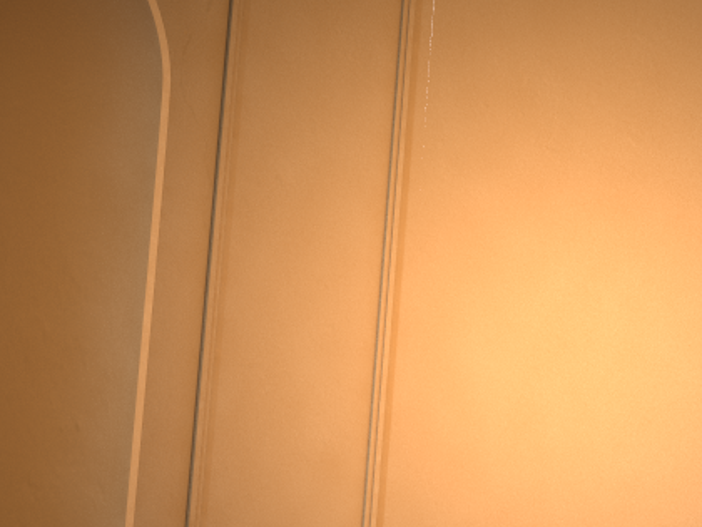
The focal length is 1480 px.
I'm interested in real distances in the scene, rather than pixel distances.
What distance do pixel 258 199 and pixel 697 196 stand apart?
1.75 m

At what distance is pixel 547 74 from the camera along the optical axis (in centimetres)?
566

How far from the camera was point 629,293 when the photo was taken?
5618 mm

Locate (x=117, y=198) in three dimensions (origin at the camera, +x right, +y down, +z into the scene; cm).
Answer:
(-74, -20, 499)

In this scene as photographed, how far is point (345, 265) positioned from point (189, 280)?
0.60 m

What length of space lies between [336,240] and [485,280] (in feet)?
1.97

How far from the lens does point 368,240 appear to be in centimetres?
533

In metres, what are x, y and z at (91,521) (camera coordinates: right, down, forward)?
(-0.82, 0.82, 4.83)

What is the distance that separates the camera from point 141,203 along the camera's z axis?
4.94 meters

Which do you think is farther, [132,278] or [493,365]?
[493,365]

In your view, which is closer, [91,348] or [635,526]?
[91,348]

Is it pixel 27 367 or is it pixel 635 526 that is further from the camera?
pixel 635 526

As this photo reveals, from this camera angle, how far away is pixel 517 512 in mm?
5420

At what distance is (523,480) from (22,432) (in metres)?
1.78

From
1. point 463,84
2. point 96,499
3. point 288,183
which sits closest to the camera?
point 96,499

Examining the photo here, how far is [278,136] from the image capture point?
520cm

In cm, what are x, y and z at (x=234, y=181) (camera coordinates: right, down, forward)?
(-38, -27, 509)

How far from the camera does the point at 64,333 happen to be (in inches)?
196

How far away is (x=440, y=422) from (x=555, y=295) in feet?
2.20

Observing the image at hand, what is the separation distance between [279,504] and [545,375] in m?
1.13

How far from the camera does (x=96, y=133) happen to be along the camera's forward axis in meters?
5.06

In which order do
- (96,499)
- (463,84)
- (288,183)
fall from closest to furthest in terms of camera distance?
(96,499)
(288,183)
(463,84)

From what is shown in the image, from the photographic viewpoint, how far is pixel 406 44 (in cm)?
546
